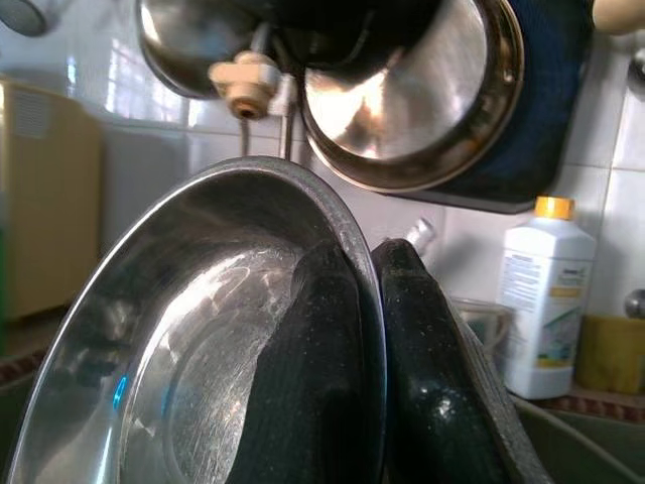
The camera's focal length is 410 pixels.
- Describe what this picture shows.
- Two black gripper fingers hold the edge of a shiny metal bowl in front of a tiled wall, with metal cookware hanging above and a plastic bottle to the right.
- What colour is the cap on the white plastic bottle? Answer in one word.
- Orange
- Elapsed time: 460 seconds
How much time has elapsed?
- The elapsed time is 460 seconds.
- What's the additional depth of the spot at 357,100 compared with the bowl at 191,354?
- around 31.2 centimeters
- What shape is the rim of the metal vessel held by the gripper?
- The rim is round.
